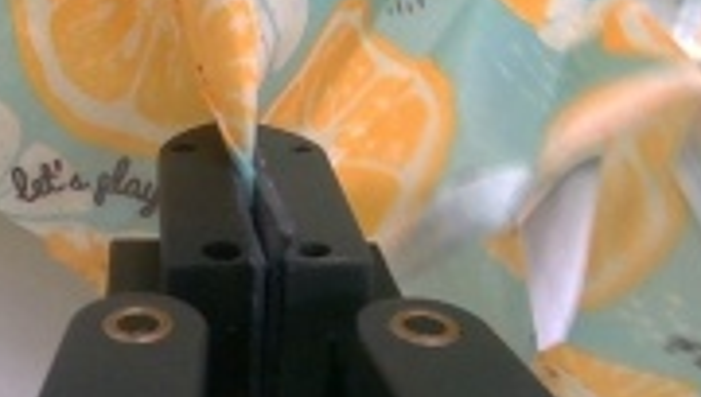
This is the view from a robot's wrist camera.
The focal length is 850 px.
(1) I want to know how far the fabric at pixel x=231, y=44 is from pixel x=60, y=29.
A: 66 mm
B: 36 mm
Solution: B: 36 mm
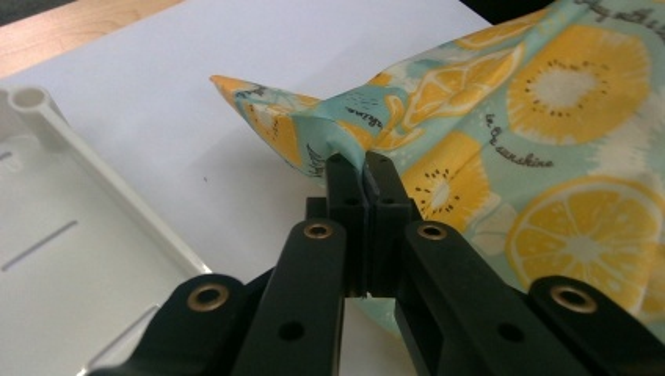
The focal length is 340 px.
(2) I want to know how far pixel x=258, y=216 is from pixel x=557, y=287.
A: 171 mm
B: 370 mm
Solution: A: 171 mm
